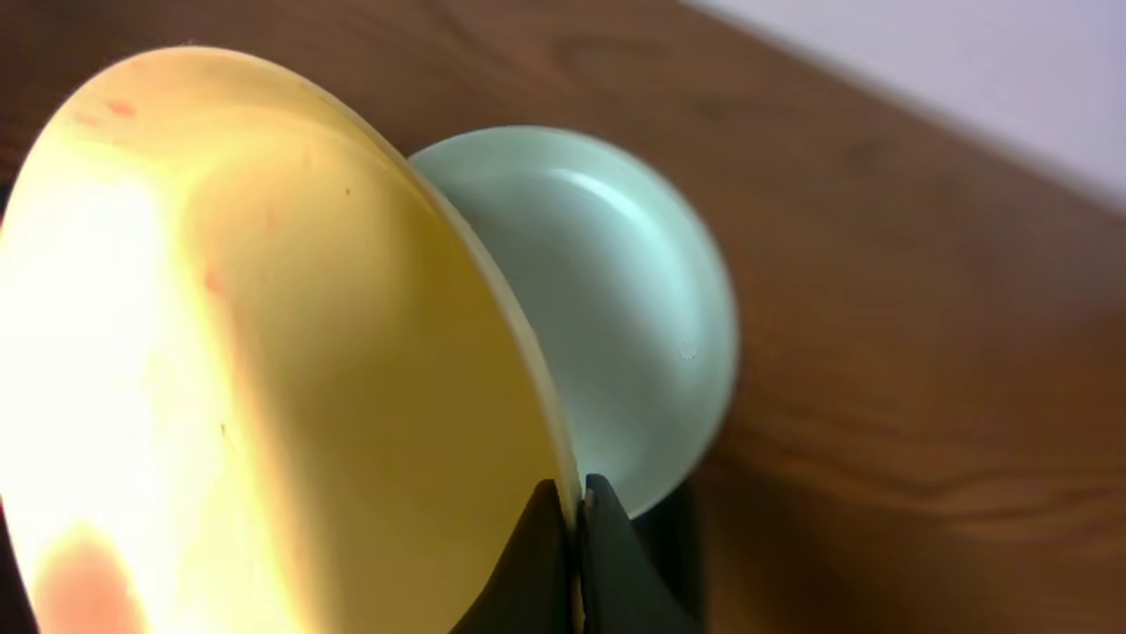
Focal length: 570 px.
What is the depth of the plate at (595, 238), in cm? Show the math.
Actual span ≈ 18.2 cm
Opposite edges: (521, 128), (701, 455)
Span in pixels = √((701 - 521)² + (455 - 128)²) = 373 px
Depth = focal length × actual span / span in pixels = 570 × 18.2 / 373 = 27.8 cm
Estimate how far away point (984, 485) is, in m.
0.377
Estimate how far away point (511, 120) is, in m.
0.342
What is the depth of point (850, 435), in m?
0.351
